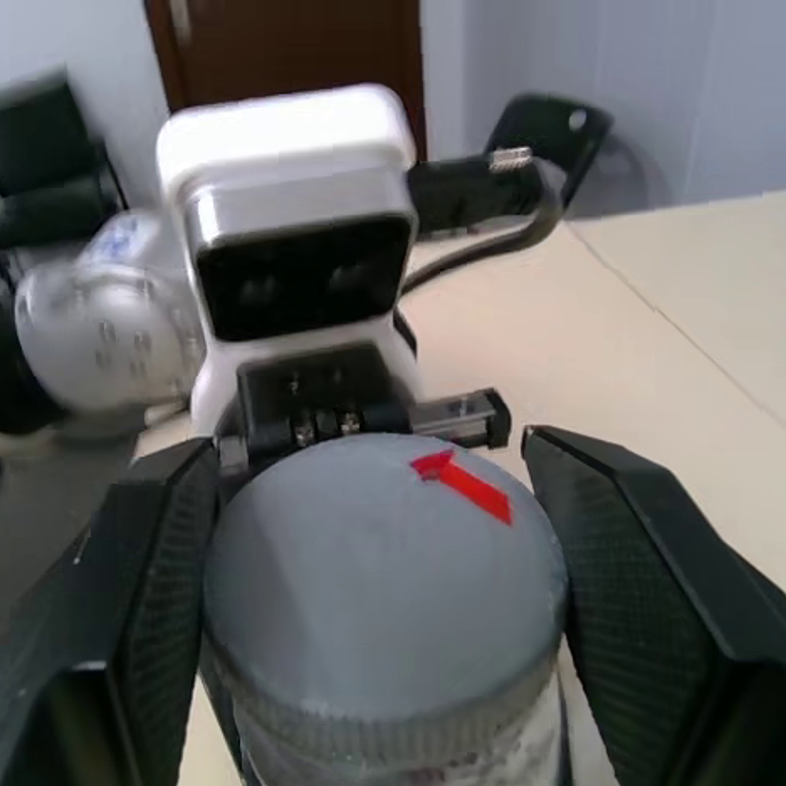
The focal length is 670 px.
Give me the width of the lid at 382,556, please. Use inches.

Close to 1.7 in.

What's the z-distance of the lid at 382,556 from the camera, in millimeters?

Depth: 82 mm.

